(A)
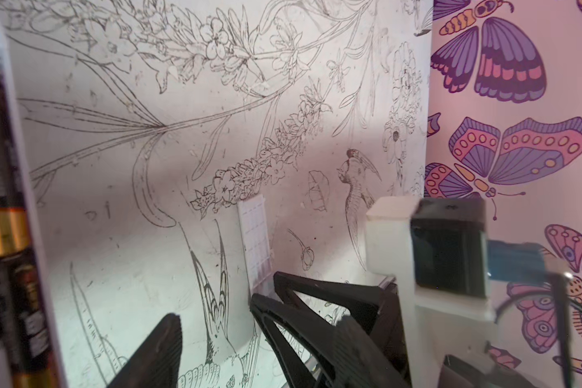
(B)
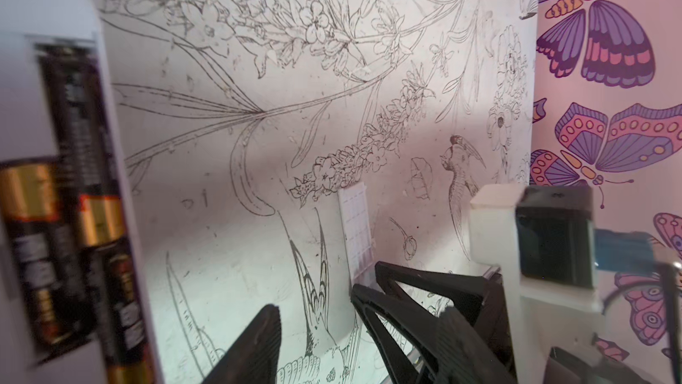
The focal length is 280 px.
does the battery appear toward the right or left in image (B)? left
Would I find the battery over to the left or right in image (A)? left
